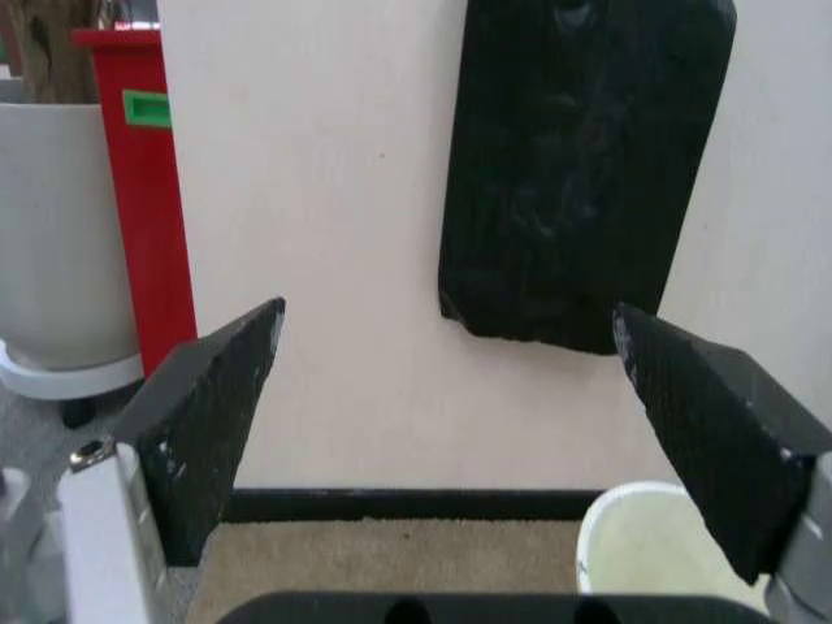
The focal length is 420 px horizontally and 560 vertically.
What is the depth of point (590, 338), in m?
0.629
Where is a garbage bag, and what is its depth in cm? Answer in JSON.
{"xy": [588, 98], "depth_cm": 52.1}
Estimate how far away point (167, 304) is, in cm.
76.6
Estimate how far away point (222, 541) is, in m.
0.719
